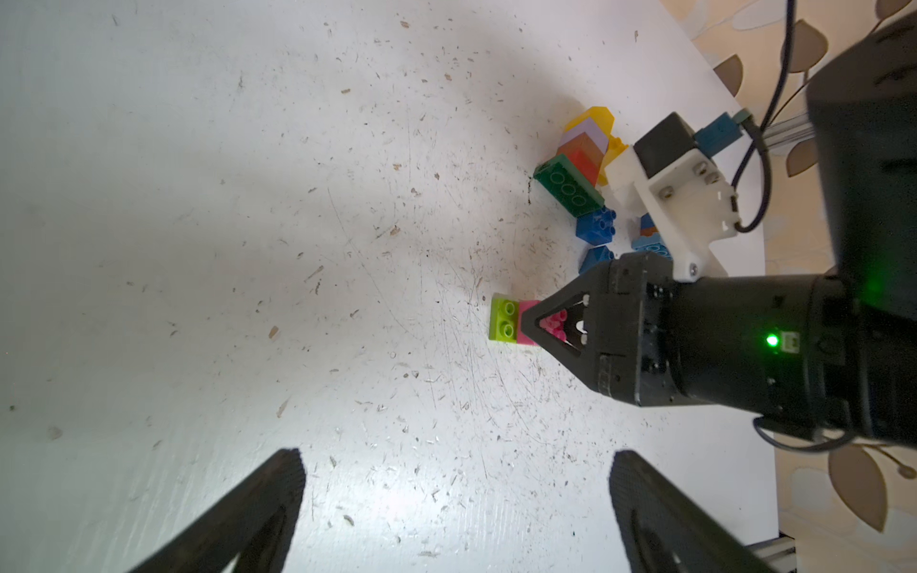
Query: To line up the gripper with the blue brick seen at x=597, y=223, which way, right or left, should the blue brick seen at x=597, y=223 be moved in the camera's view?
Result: left
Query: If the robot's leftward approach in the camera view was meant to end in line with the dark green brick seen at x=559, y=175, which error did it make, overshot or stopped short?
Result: overshot
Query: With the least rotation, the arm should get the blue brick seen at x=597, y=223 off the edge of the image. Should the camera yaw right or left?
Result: left
